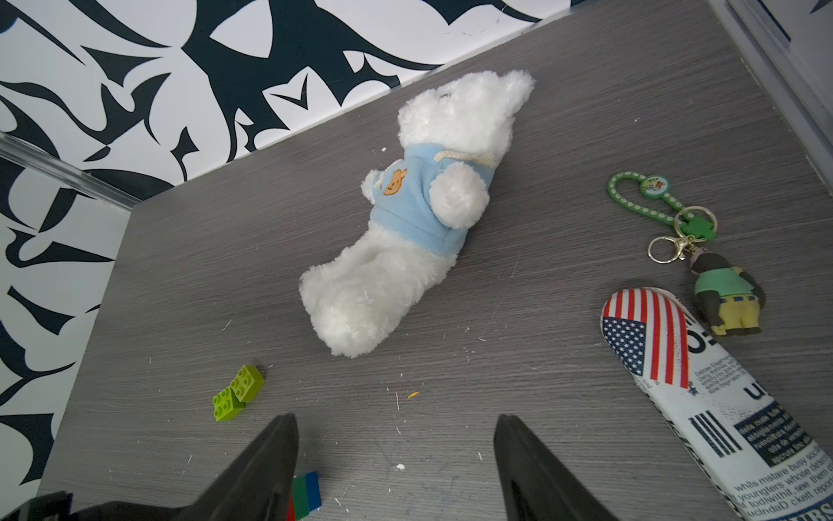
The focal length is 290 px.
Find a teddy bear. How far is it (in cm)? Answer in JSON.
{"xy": [435, 125], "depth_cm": 29.2}
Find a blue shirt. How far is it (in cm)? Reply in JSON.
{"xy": [403, 212], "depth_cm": 28.4}
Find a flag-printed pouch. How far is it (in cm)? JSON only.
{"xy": [724, 393], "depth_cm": 19.7}
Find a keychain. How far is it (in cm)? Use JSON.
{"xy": [727, 290], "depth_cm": 22.3}
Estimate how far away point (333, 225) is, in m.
0.451
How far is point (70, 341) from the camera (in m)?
0.640
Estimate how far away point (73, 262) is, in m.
0.668
